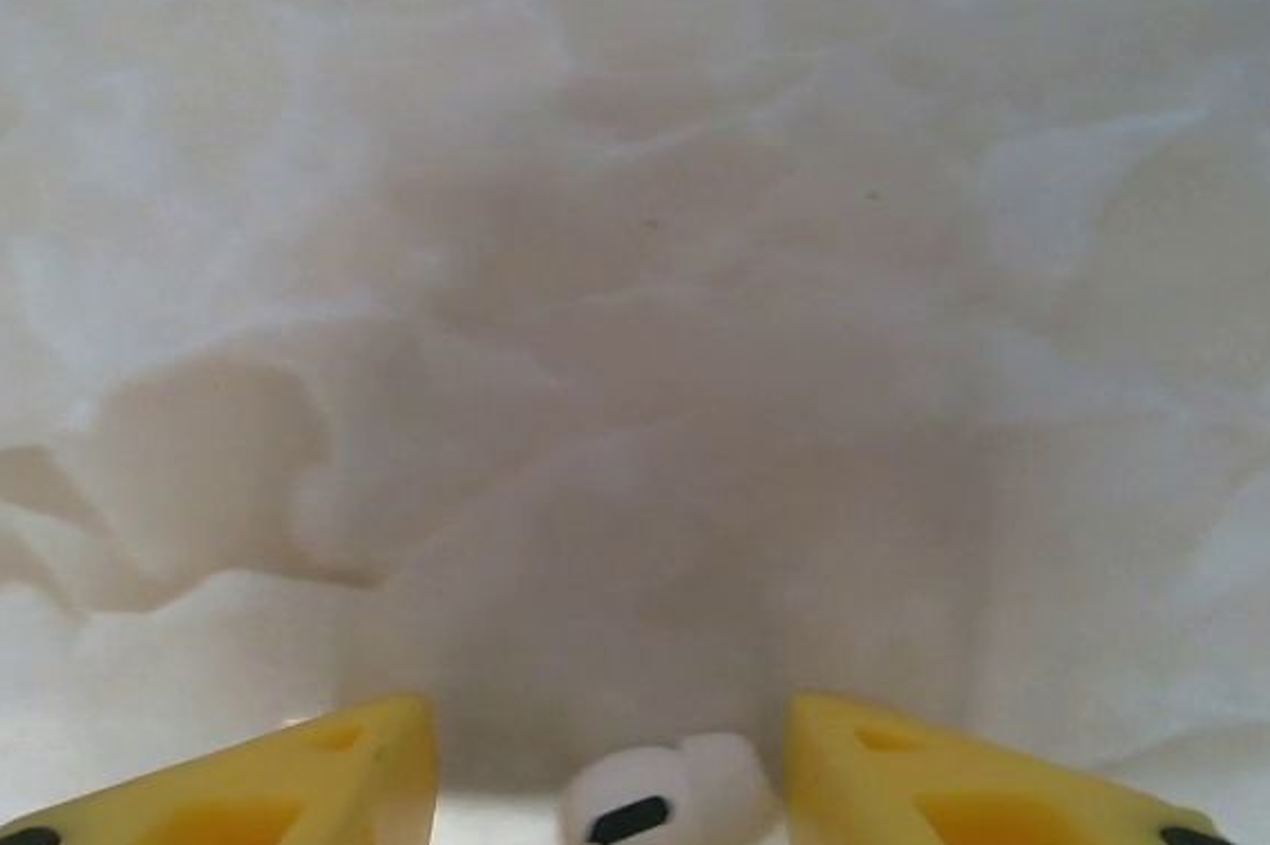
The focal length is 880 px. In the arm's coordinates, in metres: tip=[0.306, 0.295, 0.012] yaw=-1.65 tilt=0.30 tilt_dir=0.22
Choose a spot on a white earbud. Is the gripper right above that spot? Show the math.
White earbud: pixel (654, 823)
Where the gripper would land: (610, 737)
Gap right in the image ≈ 0.004 m
Gap up in the image ≈ -0.005 m
Image right, in the arm's axes = (cos(yaw), sin(yaw)) = (cos(-1.65), sin(-1.65)) = (-0.079, -0.997)
Image up, in the arm's axes = (-sin(yaw), cos(yaw)) = (0.997, -0.079)
Move = gap right × image right + gap up × image up = 0.004 × (-0.079, -0.997) + (-0.005) × (0.997, -0.079) = (-0.005, -0.004) m
Target = tip + move = (0.306, 0.295) + (-0.005, -0.004) = (0.301, 0.291) m
Length of the move = √((-0.005)² + (-0.004)²) = 0.006 m
Lined up (within 0.02 m)? 0.006 < 0.02, so yes
